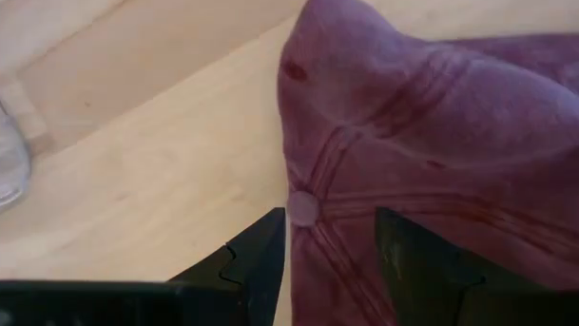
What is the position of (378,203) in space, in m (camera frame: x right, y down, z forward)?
(0.043, 0.020, 0.146)

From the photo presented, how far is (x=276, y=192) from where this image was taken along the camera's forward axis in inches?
6.35

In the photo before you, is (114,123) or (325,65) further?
(114,123)

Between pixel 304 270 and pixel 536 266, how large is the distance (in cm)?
10.4

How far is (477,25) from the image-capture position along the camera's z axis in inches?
5.62

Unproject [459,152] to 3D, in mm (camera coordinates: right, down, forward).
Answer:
(60, -4, 108)

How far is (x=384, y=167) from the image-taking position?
14.2 cm

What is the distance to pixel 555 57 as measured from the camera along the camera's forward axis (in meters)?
0.126

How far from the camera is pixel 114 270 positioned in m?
0.175

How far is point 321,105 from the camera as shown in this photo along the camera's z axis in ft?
0.389

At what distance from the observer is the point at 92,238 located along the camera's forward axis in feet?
0.569

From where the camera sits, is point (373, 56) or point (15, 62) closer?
point (373, 56)

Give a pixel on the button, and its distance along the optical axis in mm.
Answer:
(302,207), 151 mm

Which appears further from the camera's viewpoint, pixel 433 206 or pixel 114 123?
pixel 114 123

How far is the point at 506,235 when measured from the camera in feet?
0.437

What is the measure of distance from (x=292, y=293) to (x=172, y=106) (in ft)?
0.379

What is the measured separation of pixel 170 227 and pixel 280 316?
79 millimetres

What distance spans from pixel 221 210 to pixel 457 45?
14.2cm
